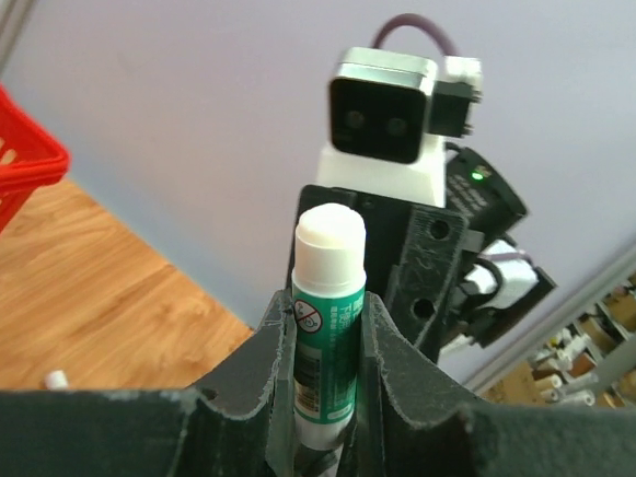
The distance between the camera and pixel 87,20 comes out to 0.80 m.
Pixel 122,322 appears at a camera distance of 0.67 m.
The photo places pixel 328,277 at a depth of 0.11 m.
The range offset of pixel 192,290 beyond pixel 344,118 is 0.62 m.
